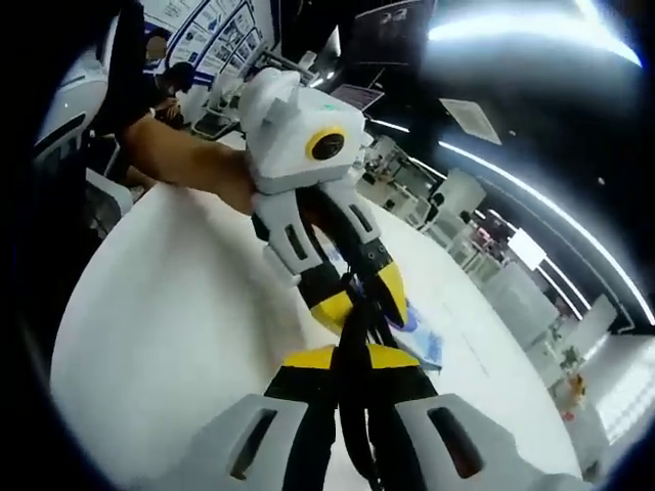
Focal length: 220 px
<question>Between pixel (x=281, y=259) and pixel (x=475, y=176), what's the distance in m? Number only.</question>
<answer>5.46</answer>
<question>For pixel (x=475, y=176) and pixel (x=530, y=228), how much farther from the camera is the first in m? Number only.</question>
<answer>0.72</answer>
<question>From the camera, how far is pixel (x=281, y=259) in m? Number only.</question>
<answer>0.13</answer>
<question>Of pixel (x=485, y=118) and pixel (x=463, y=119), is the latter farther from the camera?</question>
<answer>yes</answer>
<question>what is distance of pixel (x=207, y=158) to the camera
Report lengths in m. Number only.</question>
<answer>0.18</answer>
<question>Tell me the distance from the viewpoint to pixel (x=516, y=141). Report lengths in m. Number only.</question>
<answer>2.23</answer>
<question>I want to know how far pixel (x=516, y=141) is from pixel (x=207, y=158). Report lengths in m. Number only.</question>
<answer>3.69</answer>
